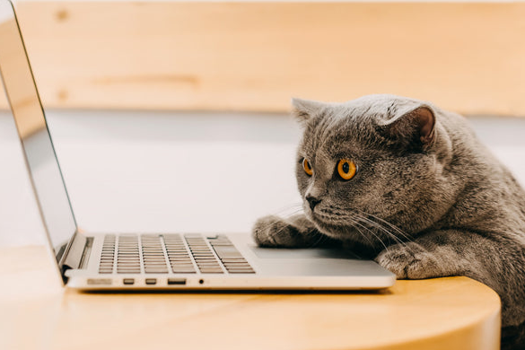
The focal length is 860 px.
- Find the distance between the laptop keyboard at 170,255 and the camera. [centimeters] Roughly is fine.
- 59 cm from the camera.
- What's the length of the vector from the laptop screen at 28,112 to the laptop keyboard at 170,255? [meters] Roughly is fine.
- My estimate is 0.14 m.
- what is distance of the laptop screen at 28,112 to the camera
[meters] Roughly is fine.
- Somewhere near 0.59 m.
